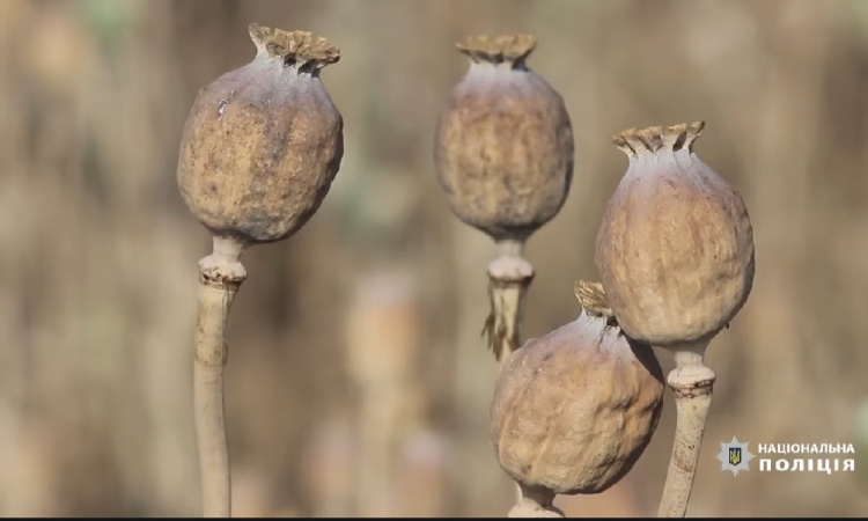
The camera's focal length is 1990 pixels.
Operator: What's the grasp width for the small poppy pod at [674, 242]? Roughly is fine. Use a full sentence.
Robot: The physical width of the small poppy pod at [674, 242] comes out to 0.03 m.
